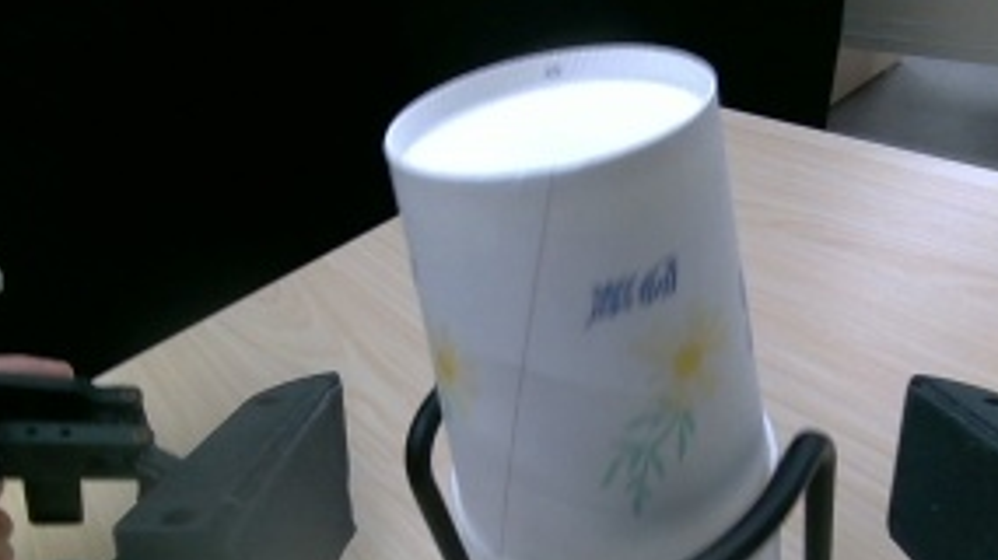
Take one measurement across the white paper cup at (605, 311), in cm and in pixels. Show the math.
Real span ~ 5.5 cm
Opposite edges: (429, 336), (745, 292)
Apparent span = sqrt((745 - 429)**2 + (336 - 292)**2) = 319 px
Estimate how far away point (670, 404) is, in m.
0.13
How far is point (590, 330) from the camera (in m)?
0.12
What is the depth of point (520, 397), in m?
0.12
